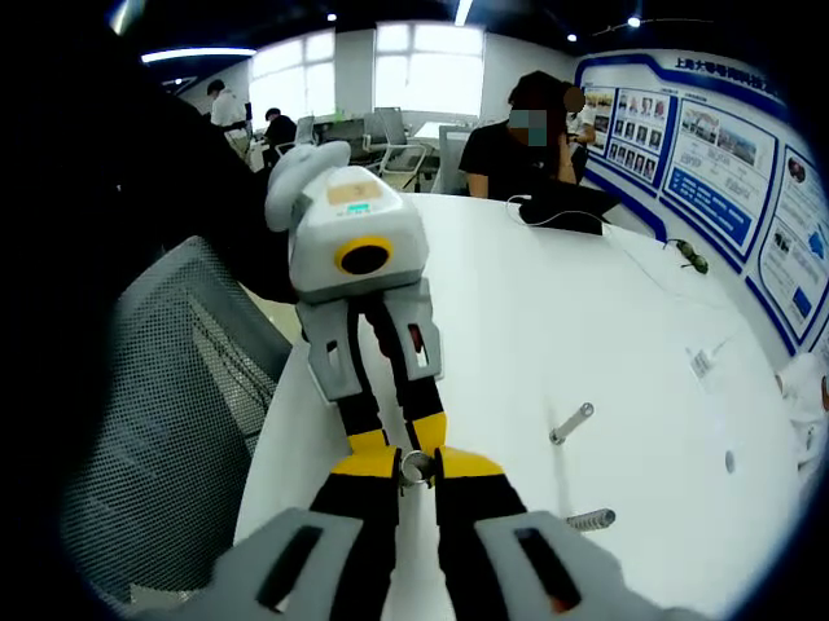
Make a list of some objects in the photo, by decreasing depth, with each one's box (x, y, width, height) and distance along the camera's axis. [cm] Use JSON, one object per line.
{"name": "gray mesh office chair", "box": [361, 113, 28, 60], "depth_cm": 329.0}
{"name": "gray mesh office chair", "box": [273, 115, 43, 42], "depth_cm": 279.1}
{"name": "gray mesh office chair", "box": [376, 107, 63, 84], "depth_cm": 216.7}
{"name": "gray mesh office chair", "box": [431, 125, 42, 70], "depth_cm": 109.8}
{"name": "black laptop", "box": [519, 180, 101, 55], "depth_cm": 51.2}

